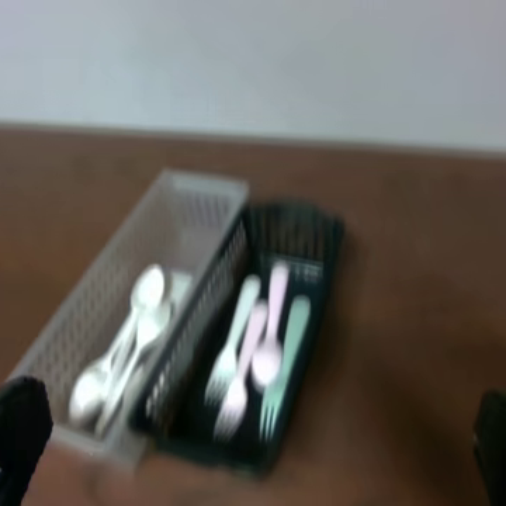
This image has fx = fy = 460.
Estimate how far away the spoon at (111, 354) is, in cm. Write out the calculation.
True span ~ 19.5 cm
Edge pixels: (73, 420), (161, 268)
Apparent span = sqrt((161 - 73)**2 + (420 - 268)**2) = 176 px
Distance from the camera = focal length * true span / apparent span = 460 * 19.5 / 176 = 51.0 cm
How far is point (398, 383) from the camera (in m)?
0.46
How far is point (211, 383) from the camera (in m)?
0.48
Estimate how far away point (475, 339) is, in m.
0.49
